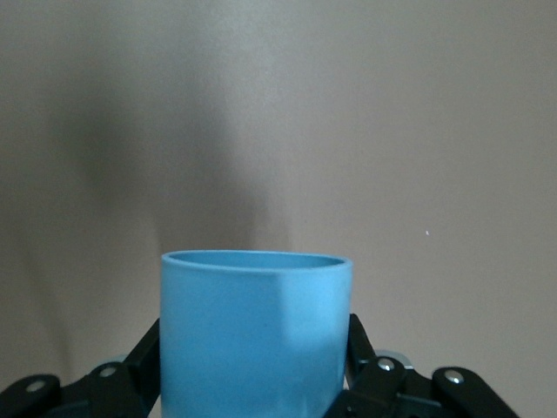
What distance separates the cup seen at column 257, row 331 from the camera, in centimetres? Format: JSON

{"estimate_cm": 10.7}

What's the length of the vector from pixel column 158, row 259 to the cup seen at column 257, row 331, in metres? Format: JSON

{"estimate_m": 0.160}

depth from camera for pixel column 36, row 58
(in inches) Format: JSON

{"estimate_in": 9.8}

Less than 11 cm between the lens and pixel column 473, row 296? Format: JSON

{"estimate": false}

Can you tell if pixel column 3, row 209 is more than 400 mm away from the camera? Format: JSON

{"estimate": false}

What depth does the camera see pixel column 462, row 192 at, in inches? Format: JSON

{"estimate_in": 11.2}

